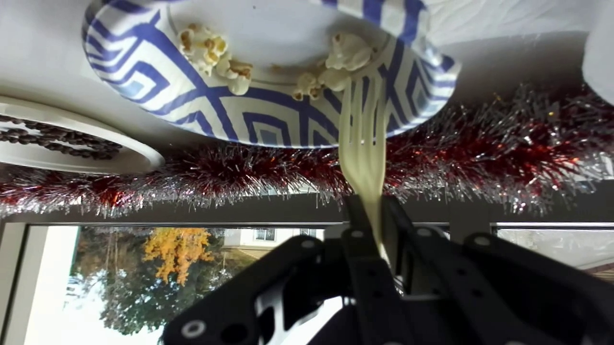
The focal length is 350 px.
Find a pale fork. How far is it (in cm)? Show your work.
Pixel: (363, 158)
Edge pixels: (341, 170), (384, 170)
Apparent size = 384 − 341 = 43 px
Actual size ≈ 2.1 cm
Distance = focal length × actual size ÷ apparent size = 350 × 2.1 ÷ 43 = 17.1 cm
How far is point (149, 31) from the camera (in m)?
0.144
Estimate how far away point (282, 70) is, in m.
0.197
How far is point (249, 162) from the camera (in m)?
0.305
